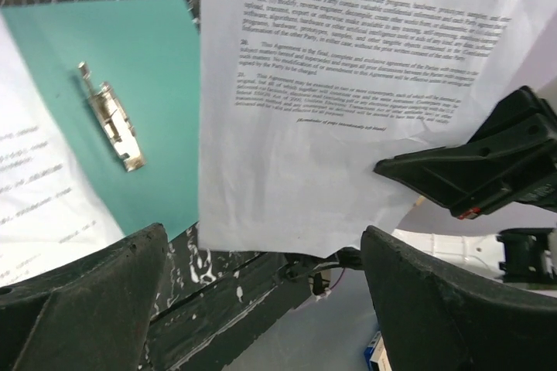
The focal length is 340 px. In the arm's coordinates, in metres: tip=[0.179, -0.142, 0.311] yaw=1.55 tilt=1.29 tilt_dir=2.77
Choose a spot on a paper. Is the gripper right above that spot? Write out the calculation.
Paper: at (29, 219)
Where the gripper would land: (38, 252)
Error right in the picture ~ -0.013 m
Error up in the picture ~ 0.031 m
Picture right, in the arm's axes = (cos(yaw), sin(yaw)) = (cos(1.55), sin(1.55)) = (0.021, 1.000)
Picture up, in the arm's axes = (-sin(yaw), cos(yaw)) = (-1.000, 0.021)
Move = error right * picture right + error up * picture up = -0.013 * (0.021, 1.000) + 0.031 * (-1.000, 0.021) = (-0.031, -0.012) m
Goal = tip + move = (0.179, -0.142) + (-0.031, -0.012) = (0.148, -0.154) m
Distance to move = sqrt((-0.031)**2 + (-0.012)**2) = 0.033 m
Lined up (within 0.02 m)? 0.033 >= 0.02, so no
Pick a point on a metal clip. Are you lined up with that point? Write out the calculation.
Metal clip: at (104, 100)
Where the gripper would land: (38, 252)
Error right in the picture ~ 0.039 m
Error up in the picture ~ 0.180 m
Picture right, in the arm's axes = (cos(yaw), sin(yaw)) = (cos(1.55), sin(1.55)) = (0.021, 1.000)
Picture up, in the arm's axes = (-sin(yaw), cos(yaw)) = (-1.000, 0.021)
Move = error right * picture right + error up * picture up = 0.039 * (0.021, 1.000) + 0.180 * (-1.000, 0.021) = (-0.179, 0.043) m
Goal = tip + move = (0.179, -0.142) + (-0.179, 0.043) = (0.000, -0.099) m
Distance to move = sqrt((-0.179)**2 + 0.043**2) = 0.184 m
Lined up (within 0.02 m)? 0.184 >= 0.02, so no
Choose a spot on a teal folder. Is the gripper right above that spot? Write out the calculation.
Teal folder: at (133, 36)
Where the gripper would land: (38, 252)
Error right in the picture ~ 0.064 m
Error up in the picture ~ 0.285 m
Picture right, in the arm's axes = (cos(yaw), sin(yaw)) = (cos(1.55), sin(1.55)) = (0.021, 1.000)
Picture up, in the arm's axes = (-sin(yaw), cos(yaw)) = (-1.000, 0.021)
Move = error right * picture right + error up * picture up = 0.064 * (0.021, 1.000) + 0.285 * (-1.000, 0.021) = (-0.284, 0.070) m
Goal = tip + move = (0.179, -0.142) + (-0.284, 0.070) = (-0.105, -0.072) m
Distance to move = sqrt((-0.284)**2 + 0.070**2) = 0.292 m
Lined up (within 0.02 m)? 0.292 >= 0.02, so no
